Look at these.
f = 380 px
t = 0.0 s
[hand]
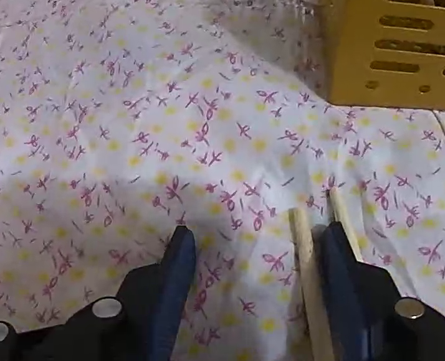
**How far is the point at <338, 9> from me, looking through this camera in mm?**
121mm

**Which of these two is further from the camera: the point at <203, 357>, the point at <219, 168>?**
the point at <219, 168>

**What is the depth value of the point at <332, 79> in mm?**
141mm

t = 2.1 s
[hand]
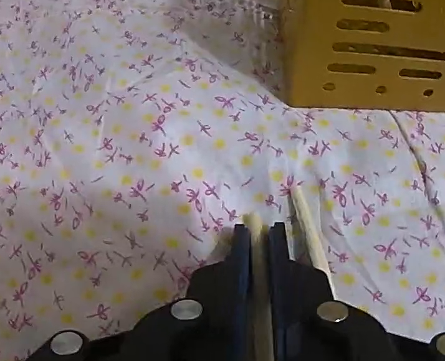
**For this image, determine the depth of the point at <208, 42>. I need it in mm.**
176mm

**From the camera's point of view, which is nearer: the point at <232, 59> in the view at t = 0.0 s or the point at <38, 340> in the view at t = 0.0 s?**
the point at <38, 340> in the view at t = 0.0 s

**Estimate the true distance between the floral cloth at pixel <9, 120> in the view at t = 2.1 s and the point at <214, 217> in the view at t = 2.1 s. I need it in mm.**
106mm

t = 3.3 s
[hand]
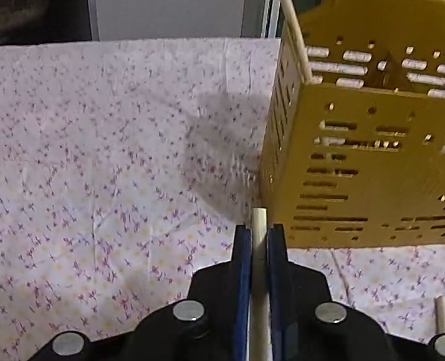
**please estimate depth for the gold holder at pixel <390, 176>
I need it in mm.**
208mm

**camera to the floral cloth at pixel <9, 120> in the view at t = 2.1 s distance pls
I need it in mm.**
156mm

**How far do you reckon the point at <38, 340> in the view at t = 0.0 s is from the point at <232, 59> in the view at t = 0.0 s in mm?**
135mm

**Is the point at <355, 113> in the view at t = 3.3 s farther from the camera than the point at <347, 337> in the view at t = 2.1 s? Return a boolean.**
true

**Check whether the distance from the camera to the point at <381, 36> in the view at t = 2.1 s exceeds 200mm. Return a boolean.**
false

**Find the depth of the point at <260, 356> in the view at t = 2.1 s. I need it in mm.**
105mm

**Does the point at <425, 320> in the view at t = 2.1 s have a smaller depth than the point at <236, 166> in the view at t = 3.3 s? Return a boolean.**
true

